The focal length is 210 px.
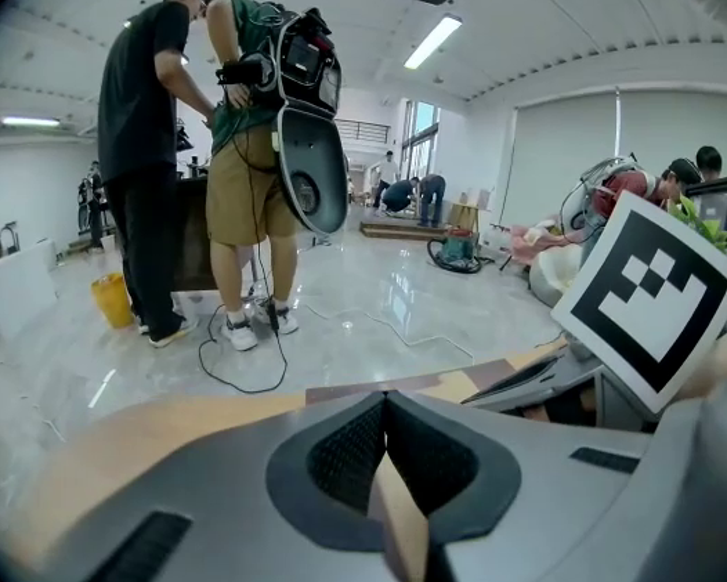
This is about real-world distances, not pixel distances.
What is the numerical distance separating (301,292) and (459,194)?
357.5 cm

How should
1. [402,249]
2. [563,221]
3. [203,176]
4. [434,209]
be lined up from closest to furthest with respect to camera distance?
[203,176]
[563,221]
[402,249]
[434,209]

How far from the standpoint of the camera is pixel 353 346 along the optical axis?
96.4 centimetres

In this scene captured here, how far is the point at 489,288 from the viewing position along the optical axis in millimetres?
1769

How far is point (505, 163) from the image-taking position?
2.480 meters

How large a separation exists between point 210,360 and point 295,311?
0.520 metres

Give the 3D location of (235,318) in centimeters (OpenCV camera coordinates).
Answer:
(-56.9, 12.2, 86.0)

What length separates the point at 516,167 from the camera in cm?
240.3

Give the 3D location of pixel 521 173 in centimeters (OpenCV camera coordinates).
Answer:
(230.7, -176.1, 233.8)

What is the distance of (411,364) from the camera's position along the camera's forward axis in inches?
34.65

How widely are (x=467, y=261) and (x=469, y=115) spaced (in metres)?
3.029

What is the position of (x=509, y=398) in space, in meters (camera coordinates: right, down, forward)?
(0.090, 0.069, 0.105)

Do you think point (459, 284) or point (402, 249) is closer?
point (459, 284)

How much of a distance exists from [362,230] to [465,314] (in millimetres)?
2728

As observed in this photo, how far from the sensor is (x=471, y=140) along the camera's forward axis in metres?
2.937

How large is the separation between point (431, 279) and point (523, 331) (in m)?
0.892

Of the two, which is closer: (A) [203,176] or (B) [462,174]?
(A) [203,176]

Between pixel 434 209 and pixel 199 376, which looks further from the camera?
pixel 434 209

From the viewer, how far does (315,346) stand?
945 millimetres

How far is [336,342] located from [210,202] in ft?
2.609

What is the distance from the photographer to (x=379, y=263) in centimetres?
214.7

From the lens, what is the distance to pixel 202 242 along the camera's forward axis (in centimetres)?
100.1

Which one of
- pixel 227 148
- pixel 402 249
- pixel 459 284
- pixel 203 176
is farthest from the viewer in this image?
pixel 402 249
